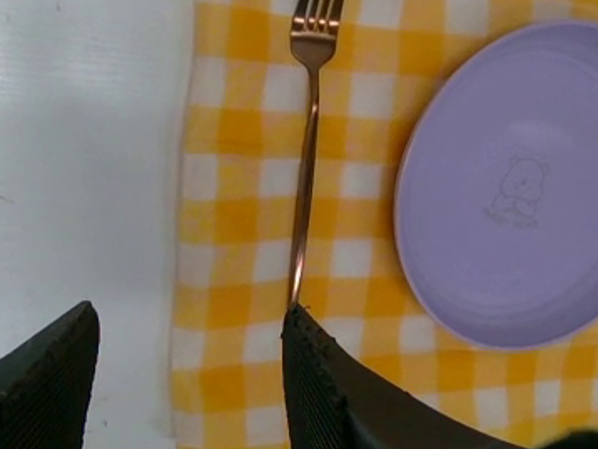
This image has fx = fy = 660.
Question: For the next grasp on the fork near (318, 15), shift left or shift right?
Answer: right

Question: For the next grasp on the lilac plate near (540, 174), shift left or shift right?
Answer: right

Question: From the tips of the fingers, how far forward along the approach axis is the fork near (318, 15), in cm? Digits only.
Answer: 22.9

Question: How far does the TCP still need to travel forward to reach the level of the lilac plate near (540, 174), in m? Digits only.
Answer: 0.210

